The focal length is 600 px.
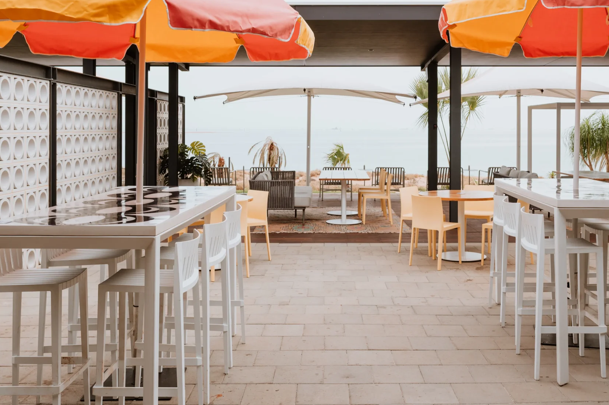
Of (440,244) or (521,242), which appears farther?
(440,244)

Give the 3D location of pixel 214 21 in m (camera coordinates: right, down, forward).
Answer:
(-0.39, -0.79, 2.62)

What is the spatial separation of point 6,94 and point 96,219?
11.5 feet

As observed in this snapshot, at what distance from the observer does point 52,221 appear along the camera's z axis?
2.75m

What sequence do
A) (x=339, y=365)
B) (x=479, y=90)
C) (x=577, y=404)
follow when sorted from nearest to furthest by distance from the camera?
1. (x=577, y=404)
2. (x=339, y=365)
3. (x=479, y=90)

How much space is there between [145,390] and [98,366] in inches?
14.1

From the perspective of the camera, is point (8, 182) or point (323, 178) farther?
point (323, 178)

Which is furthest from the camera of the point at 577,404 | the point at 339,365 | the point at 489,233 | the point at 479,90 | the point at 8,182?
the point at 479,90

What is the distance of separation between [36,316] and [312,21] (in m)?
4.78

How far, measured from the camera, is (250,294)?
5460 mm

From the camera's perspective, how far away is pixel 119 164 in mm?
8325

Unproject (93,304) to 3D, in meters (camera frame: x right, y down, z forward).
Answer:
(-1.64, 0.79, 4.95)

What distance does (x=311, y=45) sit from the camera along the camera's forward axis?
137 inches

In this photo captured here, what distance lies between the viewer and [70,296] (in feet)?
11.0

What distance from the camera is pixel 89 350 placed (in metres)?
3.67

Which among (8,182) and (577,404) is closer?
(577,404)

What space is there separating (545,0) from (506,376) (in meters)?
2.11

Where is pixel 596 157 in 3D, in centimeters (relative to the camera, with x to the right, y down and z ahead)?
(626, -96, 1228)

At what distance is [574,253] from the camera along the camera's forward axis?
3.75 m

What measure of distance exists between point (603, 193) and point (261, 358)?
2396mm

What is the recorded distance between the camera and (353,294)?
534 cm

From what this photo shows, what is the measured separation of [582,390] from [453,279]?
8.90 feet

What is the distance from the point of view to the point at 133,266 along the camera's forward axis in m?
3.78
